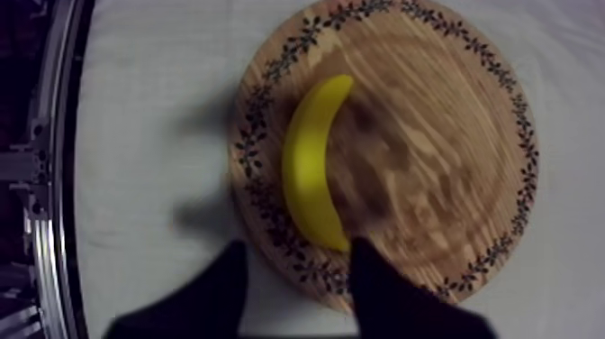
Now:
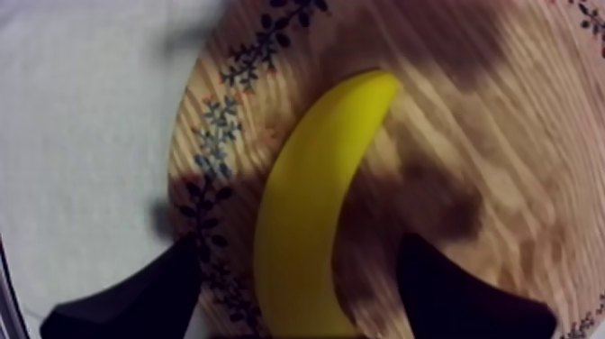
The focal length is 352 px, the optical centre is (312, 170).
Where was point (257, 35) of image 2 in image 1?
[281, 55]
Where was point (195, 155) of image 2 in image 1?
[246, 115]
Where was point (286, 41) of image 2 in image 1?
[296, 59]
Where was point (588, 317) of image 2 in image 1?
[506, 236]
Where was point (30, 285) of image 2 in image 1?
[96, 217]
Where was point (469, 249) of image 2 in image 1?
[404, 177]
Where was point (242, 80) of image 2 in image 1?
[273, 77]
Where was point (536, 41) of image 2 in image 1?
[434, 59]
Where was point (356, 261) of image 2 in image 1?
[336, 181]
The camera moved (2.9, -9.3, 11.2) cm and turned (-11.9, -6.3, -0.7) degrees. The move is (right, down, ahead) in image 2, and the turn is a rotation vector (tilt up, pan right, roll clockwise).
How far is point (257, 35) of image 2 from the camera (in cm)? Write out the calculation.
In image 1: (281, 55)
Lens distortion: too large to triangulate
Depth: about 14.2 cm
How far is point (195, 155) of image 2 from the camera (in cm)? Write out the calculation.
In image 1: (246, 115)
Lens distortion: small
Corrected for the turn = (246, 115) rotated by (11.9, 6.3, 0.7) degrees = (284, 37)
Parallax in y = 37 - 155 = -118 px
Pixels from centre = 37 - 170 = -133 px
Depth = (focal length * move down - pixels from centre * move ahead) / parallax = (352 * (-9.3) - (-133) * 11.2) / (-118) = (-3273.6 - (-1489.6)) / (-118) = -1784 / (-118) = 15.1 cm
